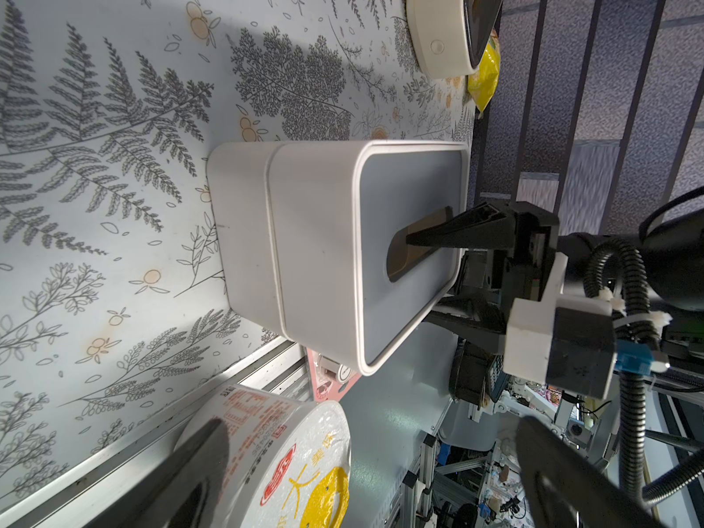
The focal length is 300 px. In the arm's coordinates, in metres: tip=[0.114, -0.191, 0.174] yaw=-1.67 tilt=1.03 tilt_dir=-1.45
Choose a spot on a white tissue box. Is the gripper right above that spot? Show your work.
White tissue box: at (316, 255)
Where the gripper would land: (140, 314)
Error right in the picture ≈ 0.047 m
Error up in the picture ≈ 0.035 m
Picture right, in the arm's axes = (cos(yaw), sin(yaw)) = (cos(-1.67), sin(-1.67)) = (-0.099, -0.995)
Picture up, in the arm's axes = (-sin(yaw), cos(yaw)) = (0.995, -0.099)
Move = error right × picture right + error up × picture up = 0.047 × (-0.099, -0.995) + 0.035 × (0.995, -0.099) = (0.030, -0.050) m
Goal = tip + move = (0.114, -0.191) + (0.030, -0.050) = (0.144, -0.241) m
Length of the move = √(0.030² + (-0.050)²) = 0.058 m
Lined up (within 0.02 m)? 0.058 ≥ 0.02, so no
